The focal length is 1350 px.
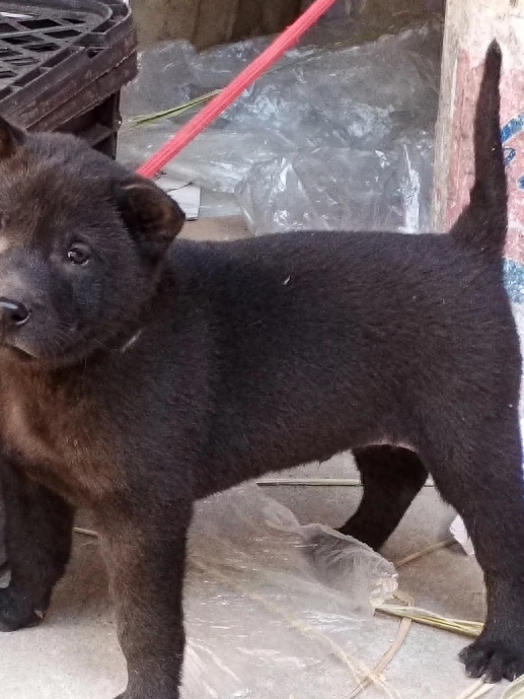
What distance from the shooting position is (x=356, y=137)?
4.96 metres

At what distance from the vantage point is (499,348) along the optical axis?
271cm

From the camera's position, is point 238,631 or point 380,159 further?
point 380,159

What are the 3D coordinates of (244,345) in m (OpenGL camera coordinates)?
(-0.03, 0.01, -2.54)

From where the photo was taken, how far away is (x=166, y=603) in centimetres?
246

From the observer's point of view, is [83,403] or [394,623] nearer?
[83,403]

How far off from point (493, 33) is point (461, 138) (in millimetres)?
325

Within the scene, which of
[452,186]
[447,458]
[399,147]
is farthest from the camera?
[399,147]

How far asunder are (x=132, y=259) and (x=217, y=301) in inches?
11.2

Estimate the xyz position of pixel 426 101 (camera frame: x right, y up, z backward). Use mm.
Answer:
(613, 922, -5095)

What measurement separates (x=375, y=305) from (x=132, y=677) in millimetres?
848

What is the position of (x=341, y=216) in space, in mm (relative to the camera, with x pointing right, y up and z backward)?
(266, 447, -4582)

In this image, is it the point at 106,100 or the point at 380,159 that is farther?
the point at 380,159

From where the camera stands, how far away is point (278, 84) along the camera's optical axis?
204 inches

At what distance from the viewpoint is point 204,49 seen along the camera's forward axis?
5808 millimetres

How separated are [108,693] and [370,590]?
26.7 inches

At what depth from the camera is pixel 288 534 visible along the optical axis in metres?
3.23

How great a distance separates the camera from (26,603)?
279 cm

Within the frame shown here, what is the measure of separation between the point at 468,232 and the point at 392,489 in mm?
704

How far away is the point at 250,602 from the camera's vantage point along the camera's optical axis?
9.78 feet

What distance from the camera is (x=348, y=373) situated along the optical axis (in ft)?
8.61

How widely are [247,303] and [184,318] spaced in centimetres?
15

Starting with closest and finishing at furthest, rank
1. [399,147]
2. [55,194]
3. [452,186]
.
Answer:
[55,194]
[452,186]
[399,147]
